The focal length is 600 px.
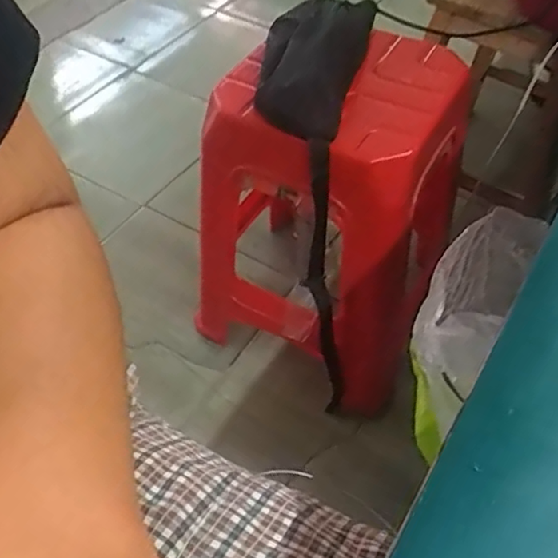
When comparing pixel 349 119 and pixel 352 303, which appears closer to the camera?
pixel 349 119

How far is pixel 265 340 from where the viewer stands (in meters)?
1.060

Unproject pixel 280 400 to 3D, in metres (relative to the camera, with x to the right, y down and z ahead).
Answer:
(0.003, 0.212, 1.048)

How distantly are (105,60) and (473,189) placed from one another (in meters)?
1.087

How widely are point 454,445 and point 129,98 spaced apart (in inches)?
63.65

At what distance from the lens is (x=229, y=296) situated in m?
0.975

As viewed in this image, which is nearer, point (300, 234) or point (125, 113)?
point (300, 234)

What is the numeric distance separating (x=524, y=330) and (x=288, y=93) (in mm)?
486

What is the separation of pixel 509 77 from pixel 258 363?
837mm

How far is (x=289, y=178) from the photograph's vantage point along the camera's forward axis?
2.405 ft

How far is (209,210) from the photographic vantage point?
88.0 centimetres

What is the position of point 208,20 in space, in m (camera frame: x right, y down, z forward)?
(-0.230, -0.842, 1.949)

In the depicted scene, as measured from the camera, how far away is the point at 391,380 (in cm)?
99.8

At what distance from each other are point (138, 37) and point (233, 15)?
0.346 meters

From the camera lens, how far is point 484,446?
217 millimetres

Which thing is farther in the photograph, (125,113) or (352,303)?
(125,113)

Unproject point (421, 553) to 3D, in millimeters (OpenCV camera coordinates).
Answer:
(47, 91, 198)

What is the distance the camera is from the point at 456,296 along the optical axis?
62.8 cm

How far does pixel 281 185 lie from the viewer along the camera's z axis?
0.755 meters

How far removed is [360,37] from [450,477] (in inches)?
25.28

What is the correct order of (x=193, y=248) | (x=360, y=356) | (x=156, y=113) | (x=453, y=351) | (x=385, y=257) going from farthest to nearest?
(x=156, y=113) → (x=193, y=248) → (x=360, y=356) → (x=385, y=257) → (x=453, y=351)

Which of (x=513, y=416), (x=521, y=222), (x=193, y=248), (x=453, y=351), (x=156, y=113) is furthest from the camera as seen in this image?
(x=156, y=113)

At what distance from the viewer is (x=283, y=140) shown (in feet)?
2.289
